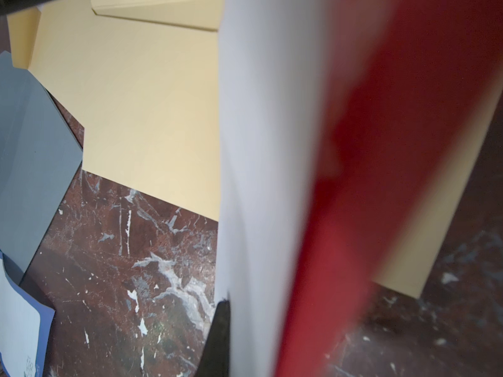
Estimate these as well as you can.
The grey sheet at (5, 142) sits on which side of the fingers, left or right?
left
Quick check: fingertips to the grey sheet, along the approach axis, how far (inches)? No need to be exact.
7 inches
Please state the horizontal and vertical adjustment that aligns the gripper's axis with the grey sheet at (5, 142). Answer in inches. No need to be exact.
left 10 inches, up 1 inch
